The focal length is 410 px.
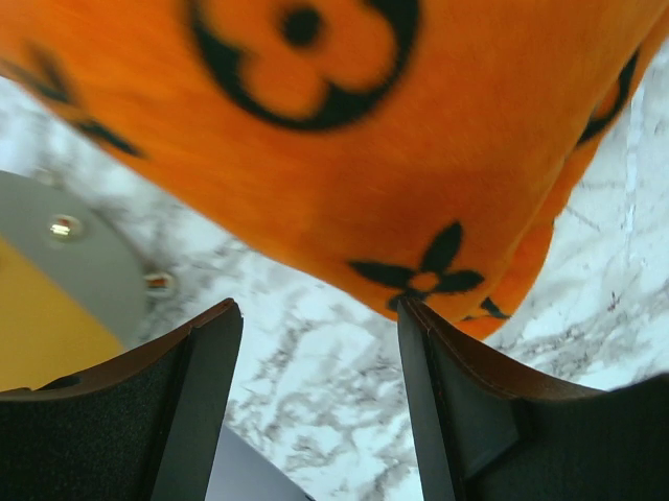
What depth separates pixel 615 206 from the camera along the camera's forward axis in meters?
0.261

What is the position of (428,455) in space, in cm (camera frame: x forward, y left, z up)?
(10.4, -2.3, -5.1)

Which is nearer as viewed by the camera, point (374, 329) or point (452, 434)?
point (452, 434)

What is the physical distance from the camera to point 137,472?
0.071 m

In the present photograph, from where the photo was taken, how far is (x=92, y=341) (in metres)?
0.296

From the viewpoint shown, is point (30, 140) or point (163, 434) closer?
point (163, 434)

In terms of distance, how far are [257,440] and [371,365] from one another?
17.7 centimetres

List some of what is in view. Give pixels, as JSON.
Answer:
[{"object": "orange fabric", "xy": [397, 157]}]

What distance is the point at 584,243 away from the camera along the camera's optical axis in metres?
0.275

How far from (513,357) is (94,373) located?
0.308 metres

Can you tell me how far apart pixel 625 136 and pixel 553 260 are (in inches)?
3.48

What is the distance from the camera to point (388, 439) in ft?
1.271

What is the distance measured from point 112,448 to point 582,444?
65 millimetres

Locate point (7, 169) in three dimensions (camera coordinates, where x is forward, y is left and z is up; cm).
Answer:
(41.2, 33.6, 8.8)

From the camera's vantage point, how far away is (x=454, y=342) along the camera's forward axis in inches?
3.82

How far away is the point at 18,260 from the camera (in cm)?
29.9

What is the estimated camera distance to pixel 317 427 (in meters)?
0.409
